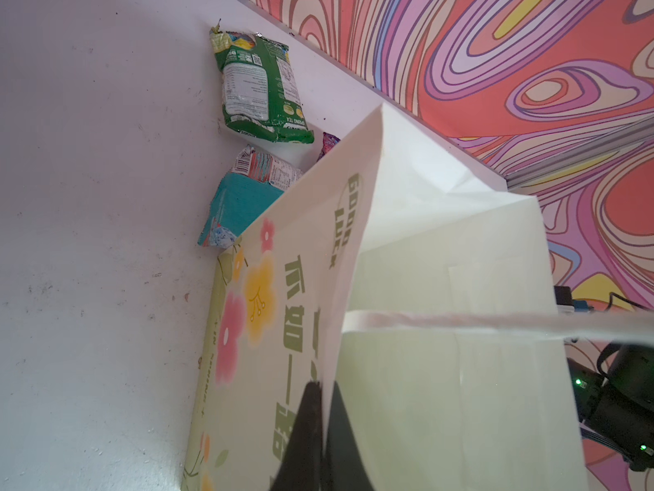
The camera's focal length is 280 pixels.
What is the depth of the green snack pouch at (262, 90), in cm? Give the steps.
Real size ≈ 13.5 cm
Edge pixels: (252, 34), (271, 141)
Apparent size = √((271 - 252)² + (141 - 34)²) = 109 px
Depth = focal length × real size / apparent size = 280 × 13.5 / 109 = 34.7 cm
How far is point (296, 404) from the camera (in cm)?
10.1
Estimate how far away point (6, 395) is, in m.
0.207
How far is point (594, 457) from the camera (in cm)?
60.3
